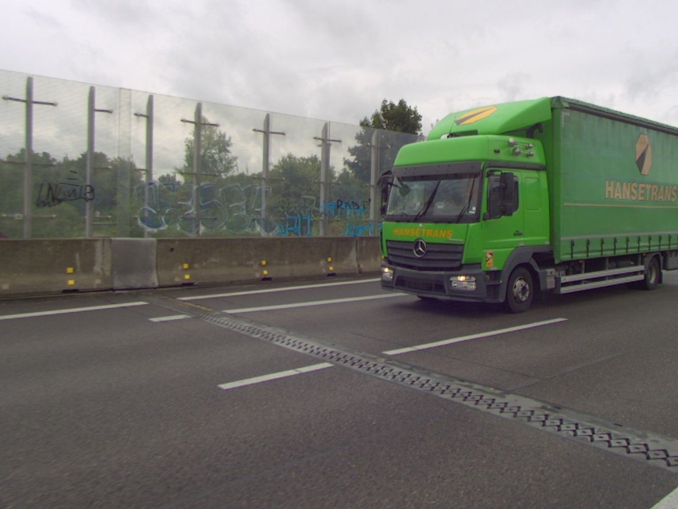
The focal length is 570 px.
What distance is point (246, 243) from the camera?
529 inches

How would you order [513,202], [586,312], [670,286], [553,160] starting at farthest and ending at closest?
[670,286]
[553,160]
[586,312]
[513,202]

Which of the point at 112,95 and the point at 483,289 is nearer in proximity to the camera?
the point at 483,289

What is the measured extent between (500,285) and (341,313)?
268 cm

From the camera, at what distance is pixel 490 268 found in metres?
9.02

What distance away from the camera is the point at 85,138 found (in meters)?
12.0

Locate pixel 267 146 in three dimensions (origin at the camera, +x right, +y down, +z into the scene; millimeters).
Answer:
(-1905, -2789, 15133)

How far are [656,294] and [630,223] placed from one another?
156 centimetres

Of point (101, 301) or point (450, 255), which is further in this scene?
point (101, 301)

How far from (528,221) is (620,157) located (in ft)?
11.1

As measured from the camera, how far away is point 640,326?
8270 millimetres

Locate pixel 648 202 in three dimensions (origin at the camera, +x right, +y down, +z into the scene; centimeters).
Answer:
(680, -109, 1224)

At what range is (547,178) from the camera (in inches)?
393

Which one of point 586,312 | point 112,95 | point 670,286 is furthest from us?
point 670,286

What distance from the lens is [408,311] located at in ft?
31.4

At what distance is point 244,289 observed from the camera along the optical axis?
12.4 meters

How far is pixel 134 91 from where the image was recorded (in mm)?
12674

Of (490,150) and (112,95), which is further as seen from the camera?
(112,95)

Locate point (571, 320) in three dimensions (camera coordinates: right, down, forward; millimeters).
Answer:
(3561, 979, 8676)

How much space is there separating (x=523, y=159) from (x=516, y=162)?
0.43 ft

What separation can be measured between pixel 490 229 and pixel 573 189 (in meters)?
2.37

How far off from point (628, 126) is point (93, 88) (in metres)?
11.3

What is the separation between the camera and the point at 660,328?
816cm
